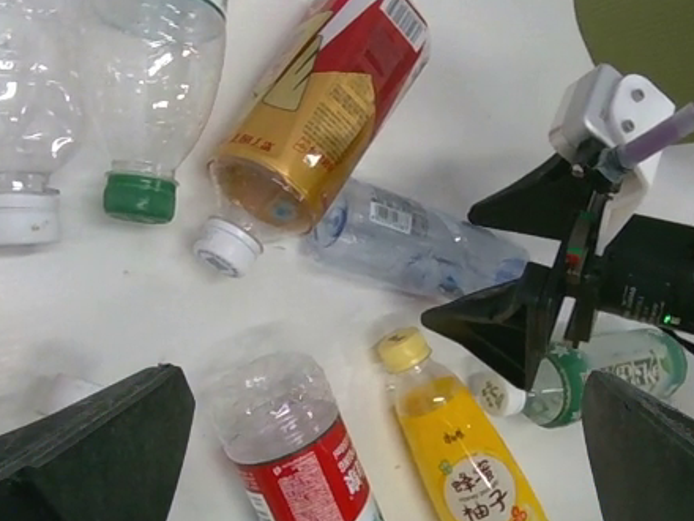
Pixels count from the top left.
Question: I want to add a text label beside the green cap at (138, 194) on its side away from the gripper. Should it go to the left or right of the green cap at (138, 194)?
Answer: Left.

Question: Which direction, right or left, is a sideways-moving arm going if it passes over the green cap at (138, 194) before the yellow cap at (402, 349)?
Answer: Right.

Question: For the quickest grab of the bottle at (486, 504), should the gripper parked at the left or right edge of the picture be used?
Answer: Right.

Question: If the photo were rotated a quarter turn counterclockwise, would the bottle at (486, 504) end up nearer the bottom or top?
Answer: Top.

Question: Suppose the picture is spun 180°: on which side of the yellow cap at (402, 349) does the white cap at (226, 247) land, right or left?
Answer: Right.

